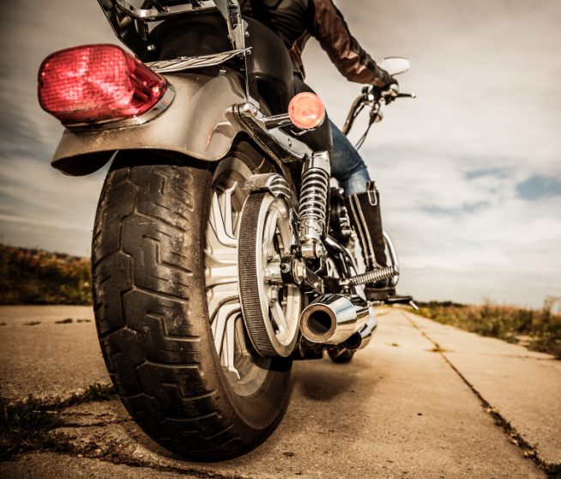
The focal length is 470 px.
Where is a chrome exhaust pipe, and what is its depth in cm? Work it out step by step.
Pixel: (332, 319)
Edge pixels: (300, 325), (368, 312)
Span in the image = sqrt((368 - 300)**2 + (325 - 312)**2) = 69 px
Physical span ~ 14.1 cm
Depth = focal length * physical span / span in the image = 470 * 14.1 / 69 = 96.0 cm
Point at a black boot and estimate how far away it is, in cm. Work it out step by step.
Pixel: (370, 236)
Edge pixels: (367, 183), (382, 300)
Span in the image = sqrt((382 - 367)**2 + (300 - 183)**2) = 118 px
Physical span ~ 36.3 cm
Depth = focal length * physical span / span in the image = 470 * 36.3 / 118 = 144.6 cm
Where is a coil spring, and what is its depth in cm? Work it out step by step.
Pixel: (314, 196)
Edge pixels: (316, 168), (321, 229)
Span in the image = sqrt((321 - 316)**2 + (229 - 168)**2) = 61 px
Physical span ~ 13.7 cm
Depth = focal length * physical span / span in the image = 470 * 13.7 / 61 = 105.6 cm
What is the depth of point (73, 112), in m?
0.731
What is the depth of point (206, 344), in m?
0.785
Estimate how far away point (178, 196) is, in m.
0.802
